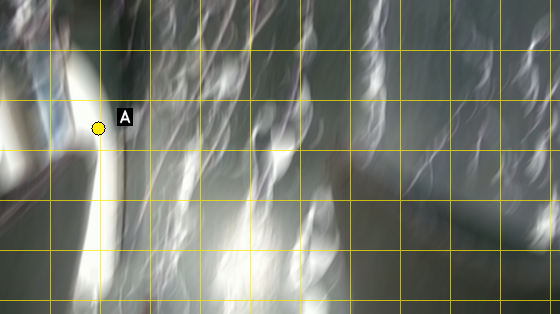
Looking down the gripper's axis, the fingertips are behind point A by 6.9 centimetres.
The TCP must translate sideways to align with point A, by 5.7 centimetres left.
